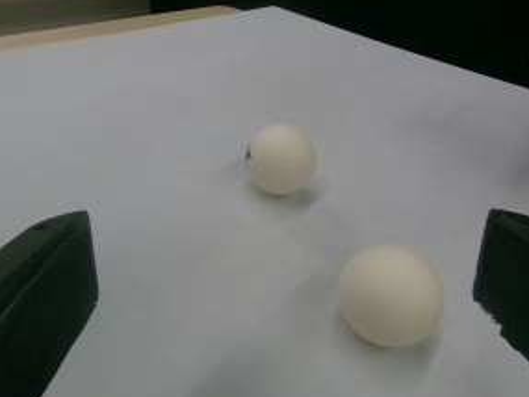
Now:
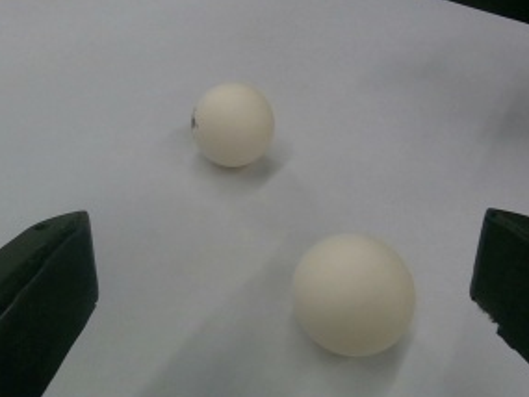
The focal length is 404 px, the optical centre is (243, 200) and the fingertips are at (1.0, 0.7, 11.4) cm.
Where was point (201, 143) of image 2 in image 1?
[254, 172]
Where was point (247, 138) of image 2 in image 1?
[295, 170]
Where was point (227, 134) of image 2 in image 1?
[278, 165]
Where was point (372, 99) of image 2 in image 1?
[399, 146]
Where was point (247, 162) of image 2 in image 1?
[292, 191]
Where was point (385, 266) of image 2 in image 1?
[420, 269]
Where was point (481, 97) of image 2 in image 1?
[497, 149]
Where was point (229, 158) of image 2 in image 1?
[277, 186]
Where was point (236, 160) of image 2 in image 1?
[283, 188]
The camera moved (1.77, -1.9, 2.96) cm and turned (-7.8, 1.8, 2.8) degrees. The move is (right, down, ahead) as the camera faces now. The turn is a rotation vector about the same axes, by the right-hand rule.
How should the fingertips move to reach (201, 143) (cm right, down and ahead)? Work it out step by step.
Same point in image 1: (254, 172)
Lens distortion: small
With the camera's turn undone = (254, 172) rotated by (7.8, -1.8, -2.8) degrees = (239, 116)
Parallax in x = 239 - 201 = 38 px
Pixels from centre = 239 - 243 = -4 px
Depth = (focal length * move right - pixels from centre * move ahead) / parallax = (404 * 1.77 - (-4) * 2.96) / 38 = (715.08 - (-11.84)) / 38 = 726.92 / 38 = 19.1 cm
Right of the camera = (x - centre x) * depth / focal length = (201 - 243) * 19.1 / 404 = -2.0 cm
Down from the camera = (y - centre y) * depth / focal length = (143 - 200) * 19.1 / 404 = -2.7 cm
From the fingertips = (right, down, depth) - fingertips = (-2.0, -2.7, 19.1) - (1.0, 0.7, 11.4) = (-3.0, -3.4, 7.7) cm
Would the fingertips close on that exact spot? no
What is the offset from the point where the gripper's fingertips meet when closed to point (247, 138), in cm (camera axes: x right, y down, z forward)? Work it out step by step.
Same point in image 1: (295, 170)
Lens distortion: small
With the camera's turn undone = (295, 170) rotated by (7.8, -1.8, -2.8) degrees = (280, 112)
Parallax in x = 280 - 247 = 33 px
Pixels from centre = 280 - 243 = 37 px
Depth = (focal length * move right - pixels from centre * move ahead) / parallax = (404 * 1.77 - 37 * 2.96) / 33 = (715.08 - 109.52) / 33 = 605.56 / 33 = 18.4 cm
Right of the camera = (x - centre x) * depth / focal length = (247 - 243) * 18.4 / 404 = 0.2 cm
Down from the camera = (y - centre y) * depth / focal length = (138 - 200) * 18.4 / 404 = -2.8 cm
From the fingertips = (right, down, depth) - fingertips = (0.2, -2.8, 18.4) - (1.0, 0.7, 11.4) = (-0.8, -3.5, 7.0) cm
Would the fingertips close on that exact spot? no
